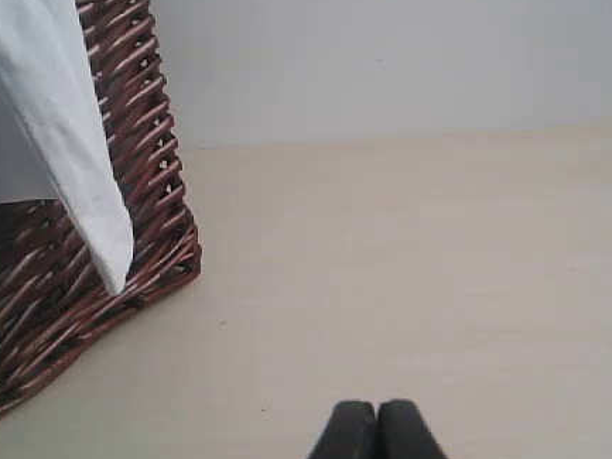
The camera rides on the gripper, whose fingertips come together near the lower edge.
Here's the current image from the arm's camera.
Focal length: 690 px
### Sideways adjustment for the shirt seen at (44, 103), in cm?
left: 11.8

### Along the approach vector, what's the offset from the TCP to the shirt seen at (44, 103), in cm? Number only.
16.1

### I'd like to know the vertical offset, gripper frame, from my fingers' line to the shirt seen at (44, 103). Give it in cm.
up: 3.5

